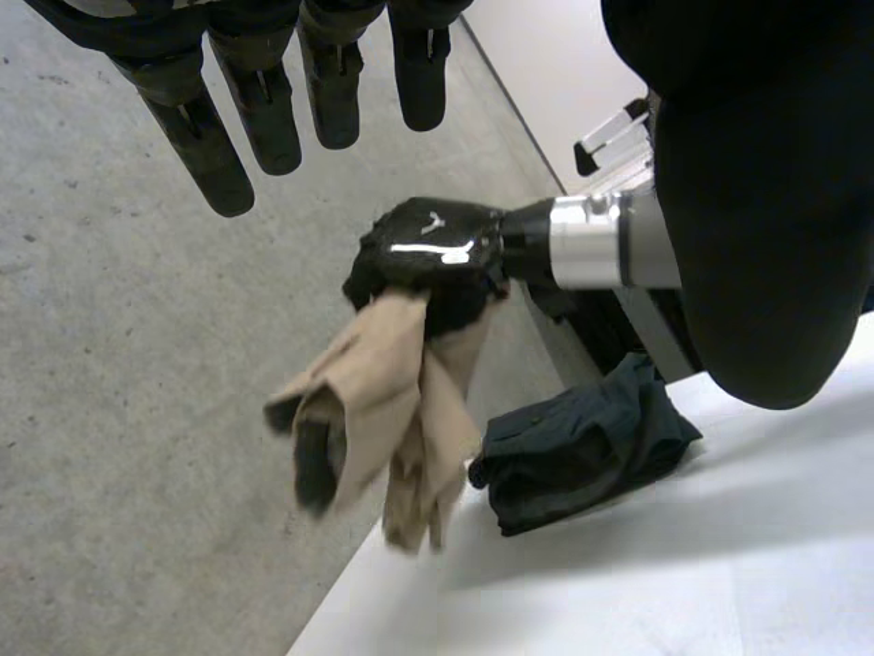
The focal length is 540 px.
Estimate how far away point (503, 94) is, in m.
2.581
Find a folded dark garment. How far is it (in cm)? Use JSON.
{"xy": [579, 458], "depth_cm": 54.8}
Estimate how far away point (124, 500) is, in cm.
60.0
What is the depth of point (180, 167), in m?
0.861
